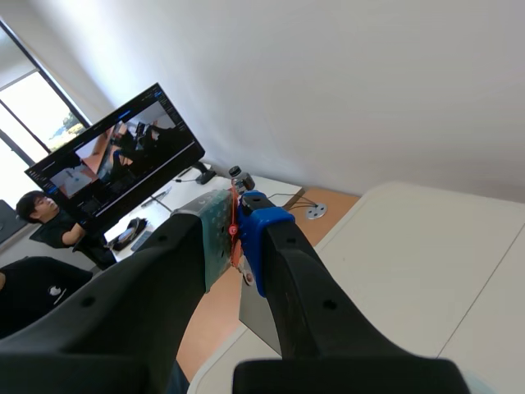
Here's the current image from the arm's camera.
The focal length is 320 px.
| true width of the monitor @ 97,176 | 0.363 m. |
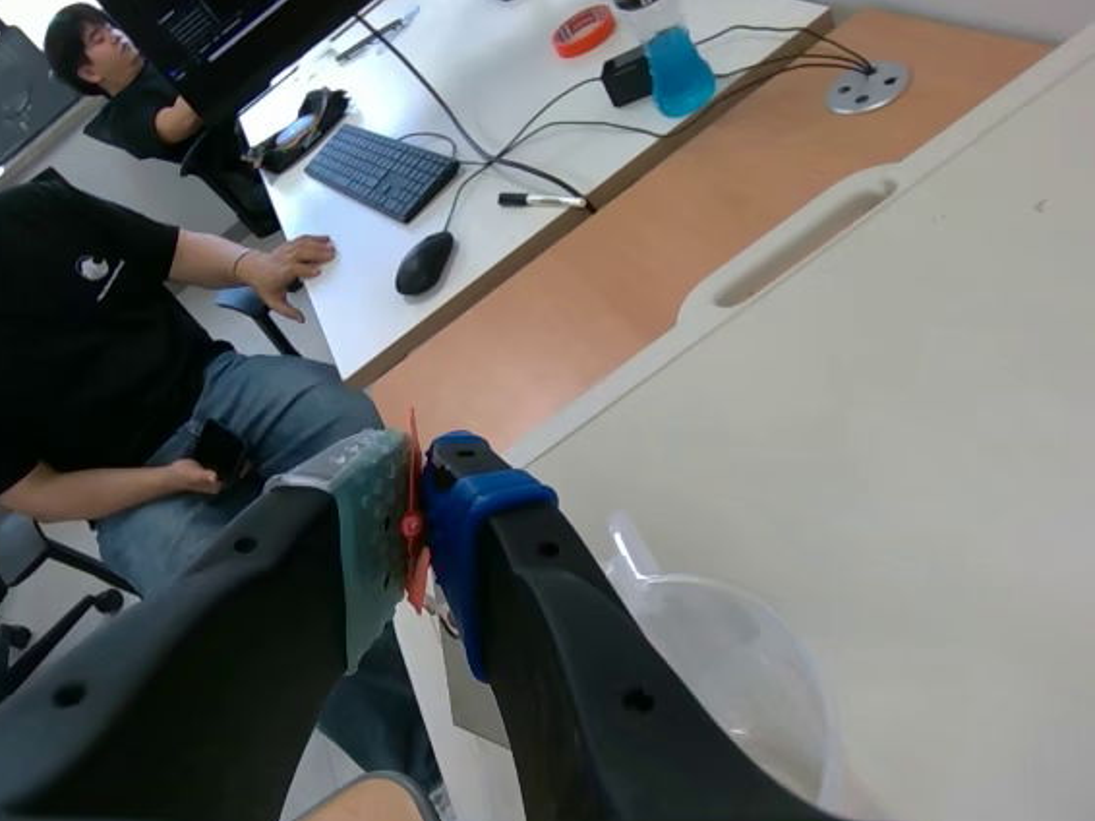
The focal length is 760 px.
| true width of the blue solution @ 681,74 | 0.058 m. |
